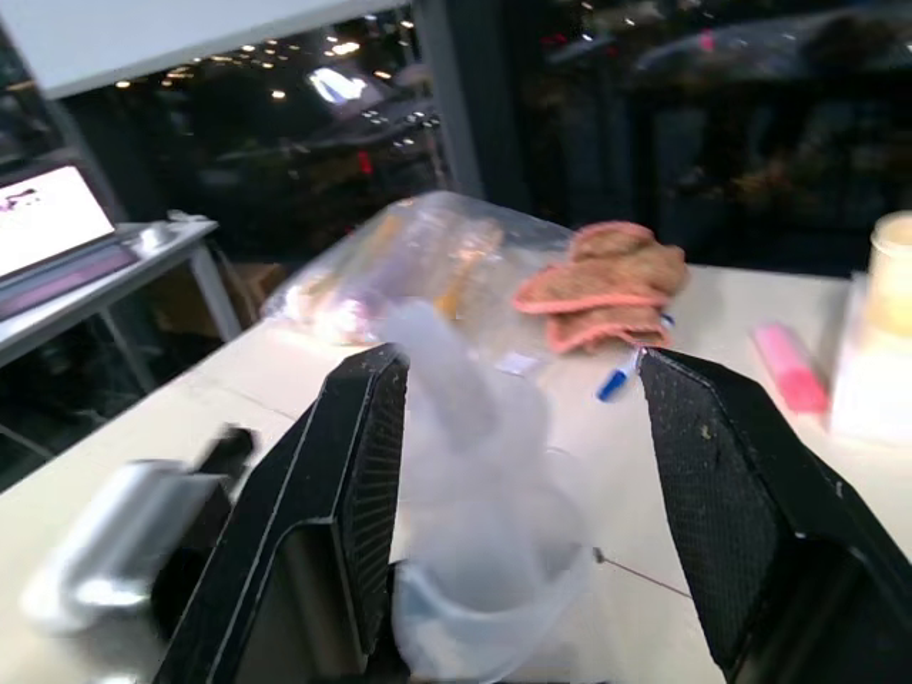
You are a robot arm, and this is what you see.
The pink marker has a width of 4 cm.
